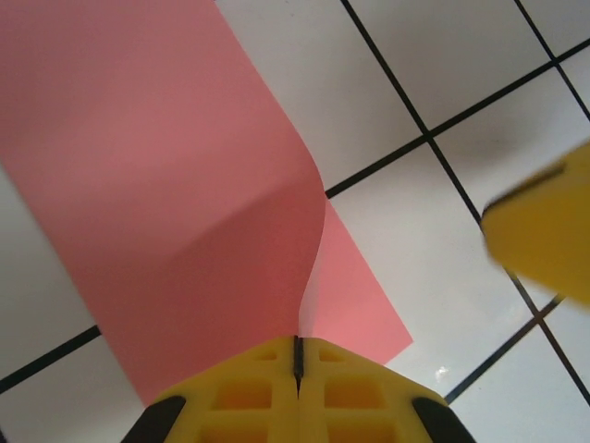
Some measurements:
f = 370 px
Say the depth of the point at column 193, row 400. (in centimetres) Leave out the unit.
6.3
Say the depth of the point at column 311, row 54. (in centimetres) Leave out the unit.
16.5
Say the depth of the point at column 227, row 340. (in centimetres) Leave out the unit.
13.6
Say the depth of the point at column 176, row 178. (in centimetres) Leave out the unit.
14.1
